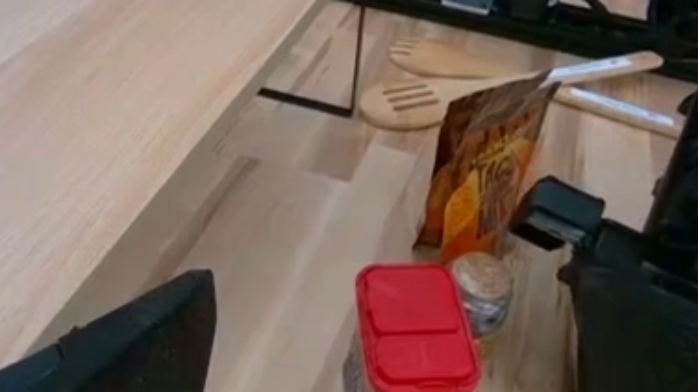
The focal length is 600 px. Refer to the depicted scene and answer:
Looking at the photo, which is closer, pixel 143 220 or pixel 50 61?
pixel 143 220

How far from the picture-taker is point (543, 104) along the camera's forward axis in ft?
1.144

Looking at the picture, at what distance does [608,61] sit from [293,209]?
348 mm

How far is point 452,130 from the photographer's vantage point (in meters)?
0.328

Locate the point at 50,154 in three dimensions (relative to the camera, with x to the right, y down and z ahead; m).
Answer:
(-0.116, -0.016, 0.228)

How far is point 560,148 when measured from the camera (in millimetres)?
504

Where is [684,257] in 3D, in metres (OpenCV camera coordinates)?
(0.160, 0.030, 0.291)

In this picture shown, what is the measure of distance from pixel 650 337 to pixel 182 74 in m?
0.237

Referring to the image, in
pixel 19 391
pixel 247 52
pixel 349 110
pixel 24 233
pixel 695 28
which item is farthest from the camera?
pixel 349 110

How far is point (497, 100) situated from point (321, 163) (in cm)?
17.5

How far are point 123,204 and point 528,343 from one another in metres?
0.254

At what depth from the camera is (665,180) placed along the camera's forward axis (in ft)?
1.041

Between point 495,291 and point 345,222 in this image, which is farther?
point 345,222

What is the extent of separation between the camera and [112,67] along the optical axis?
27.4 centimetres

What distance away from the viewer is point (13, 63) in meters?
0.270

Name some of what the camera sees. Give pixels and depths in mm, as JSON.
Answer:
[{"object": "tiny jar", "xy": [484, 289], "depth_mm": 314}]

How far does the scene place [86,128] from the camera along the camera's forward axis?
24.1 centimetres

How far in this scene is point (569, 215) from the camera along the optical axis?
0.297 m
